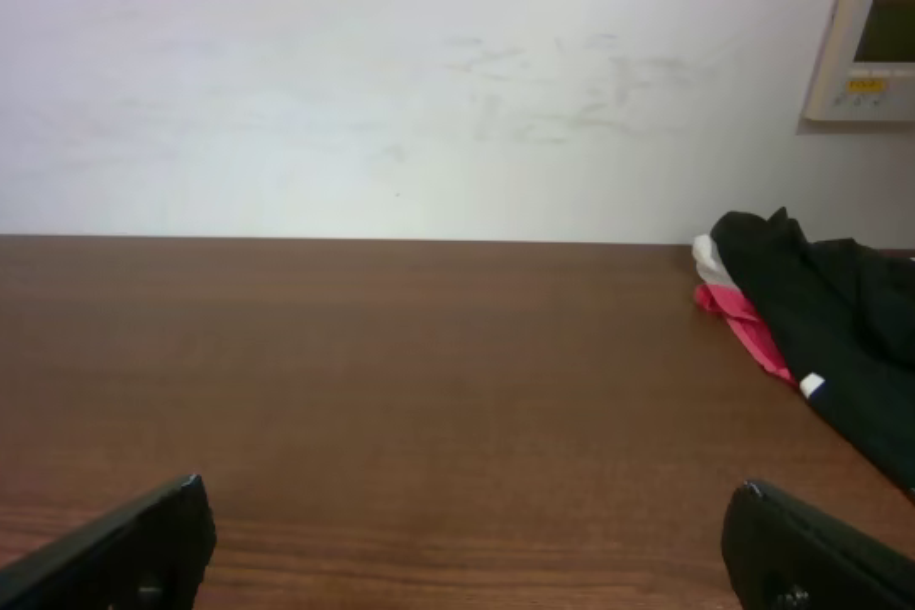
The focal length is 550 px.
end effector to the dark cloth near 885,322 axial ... 29.5 centimetres
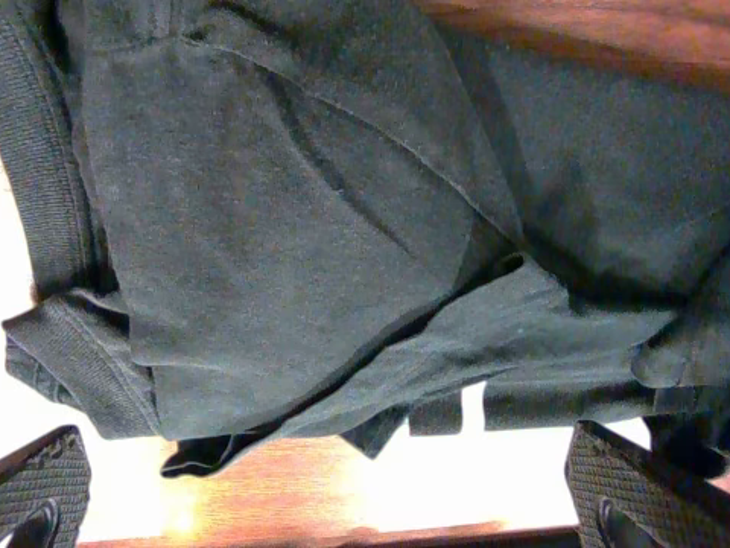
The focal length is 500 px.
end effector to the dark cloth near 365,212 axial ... 7.2 centimetres
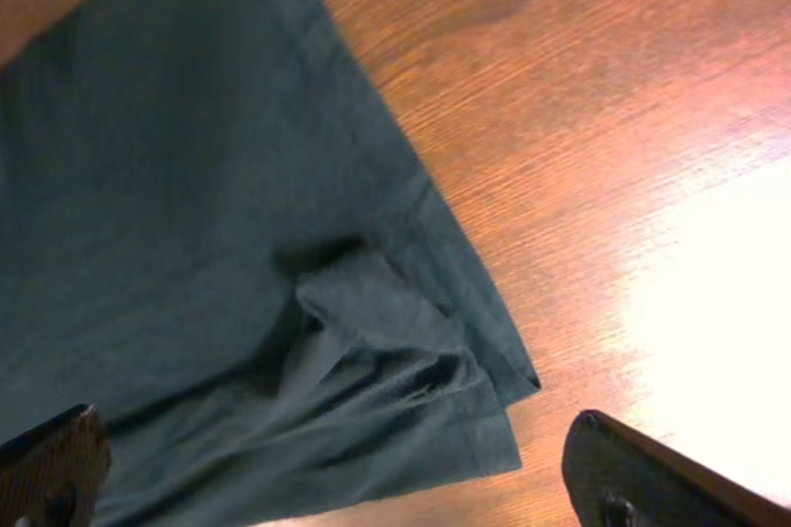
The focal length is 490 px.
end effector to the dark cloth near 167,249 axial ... 21.7 centimetres
